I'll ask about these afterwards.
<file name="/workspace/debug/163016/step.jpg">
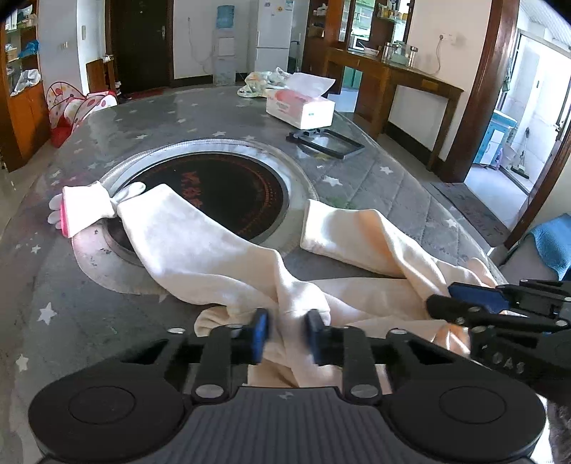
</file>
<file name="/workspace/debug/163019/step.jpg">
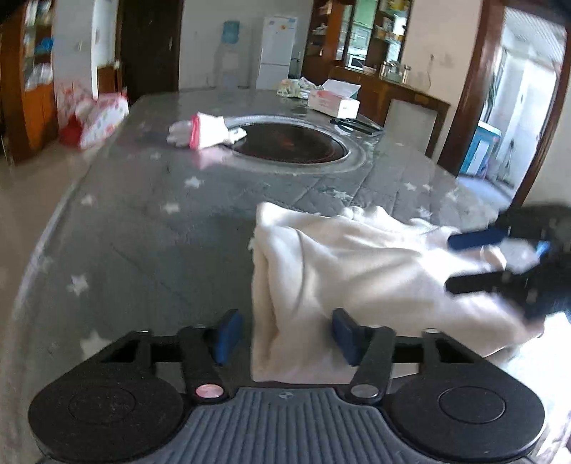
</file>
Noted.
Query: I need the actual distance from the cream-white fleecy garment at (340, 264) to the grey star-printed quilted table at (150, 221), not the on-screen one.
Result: 19 centimeters
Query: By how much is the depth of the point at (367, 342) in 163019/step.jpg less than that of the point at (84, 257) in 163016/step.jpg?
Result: 12 centimeters
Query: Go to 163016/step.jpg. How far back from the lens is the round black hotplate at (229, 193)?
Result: 32 centimeters
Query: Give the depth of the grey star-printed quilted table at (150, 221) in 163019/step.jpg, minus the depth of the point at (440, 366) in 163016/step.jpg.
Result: 18 centimeters
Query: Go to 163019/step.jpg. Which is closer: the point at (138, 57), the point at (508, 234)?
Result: the point at (508, 234)
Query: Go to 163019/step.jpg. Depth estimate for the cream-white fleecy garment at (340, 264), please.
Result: 20 centimeters
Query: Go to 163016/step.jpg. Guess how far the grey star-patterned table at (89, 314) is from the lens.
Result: 18 centimeters
